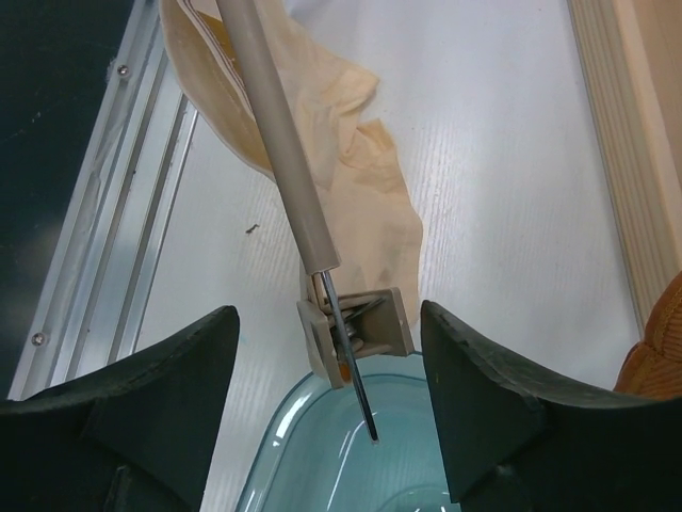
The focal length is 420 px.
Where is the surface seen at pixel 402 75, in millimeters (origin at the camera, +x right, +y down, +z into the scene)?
(51, -160, 366)

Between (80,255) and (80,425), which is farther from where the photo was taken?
(80,255)

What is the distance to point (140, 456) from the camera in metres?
0.078

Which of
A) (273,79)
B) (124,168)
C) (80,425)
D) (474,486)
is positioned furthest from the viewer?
(124,168)

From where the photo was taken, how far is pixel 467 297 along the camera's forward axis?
32.7 cm

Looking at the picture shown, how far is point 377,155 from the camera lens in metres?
0.352

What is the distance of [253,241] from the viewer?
1.128ft

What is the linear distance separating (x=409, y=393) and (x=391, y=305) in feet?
0.648

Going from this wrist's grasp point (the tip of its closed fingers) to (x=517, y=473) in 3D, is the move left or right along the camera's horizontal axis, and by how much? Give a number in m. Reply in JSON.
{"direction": "right", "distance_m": 0.033}

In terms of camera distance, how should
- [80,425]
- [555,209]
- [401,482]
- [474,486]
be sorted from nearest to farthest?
[80,425]
[474,486]
[401,482]
[555,209]

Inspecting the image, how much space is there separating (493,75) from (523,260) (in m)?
0.164

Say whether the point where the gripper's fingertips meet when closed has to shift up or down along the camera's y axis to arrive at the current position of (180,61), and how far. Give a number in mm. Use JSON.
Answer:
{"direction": "up", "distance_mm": 101}

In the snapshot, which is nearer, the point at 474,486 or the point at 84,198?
the point at 474,486

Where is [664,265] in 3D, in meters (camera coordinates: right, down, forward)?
(0.219, 0.004, 0.284)

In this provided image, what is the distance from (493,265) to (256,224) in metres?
0.193

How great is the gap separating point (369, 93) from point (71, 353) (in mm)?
326

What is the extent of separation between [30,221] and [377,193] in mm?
296

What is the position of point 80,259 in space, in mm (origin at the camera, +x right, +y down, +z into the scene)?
(-219, 1, 348)

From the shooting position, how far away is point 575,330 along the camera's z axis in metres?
0.318

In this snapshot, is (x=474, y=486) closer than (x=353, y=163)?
Yes

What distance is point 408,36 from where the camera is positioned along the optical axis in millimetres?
372

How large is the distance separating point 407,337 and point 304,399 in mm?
142

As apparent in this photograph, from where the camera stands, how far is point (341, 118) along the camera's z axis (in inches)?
14.13

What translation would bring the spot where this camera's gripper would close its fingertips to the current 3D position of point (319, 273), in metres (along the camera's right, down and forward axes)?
(-0.002, -0.015, -0.029)

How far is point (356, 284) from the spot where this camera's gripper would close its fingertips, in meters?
0.183

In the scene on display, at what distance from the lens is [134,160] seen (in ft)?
1.191

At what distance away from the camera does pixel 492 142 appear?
0.350m
